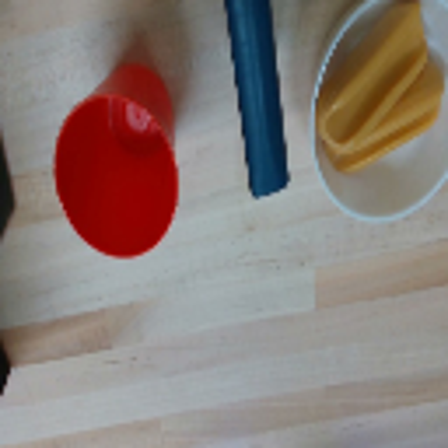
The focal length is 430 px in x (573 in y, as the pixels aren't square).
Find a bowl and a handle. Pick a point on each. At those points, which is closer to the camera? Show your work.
Bowl: at (407, 180), depth ≈ 33.2 cm
Handle: at (250, 29), depth ≈ 24.5 cm
Depths: 24.5 < 33.2
Closer to the camera: handle
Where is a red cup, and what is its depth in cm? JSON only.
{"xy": [117, 169], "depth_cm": 30.5}
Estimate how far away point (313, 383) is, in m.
0.42
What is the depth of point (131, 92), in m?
0.23
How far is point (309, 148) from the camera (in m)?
0.34
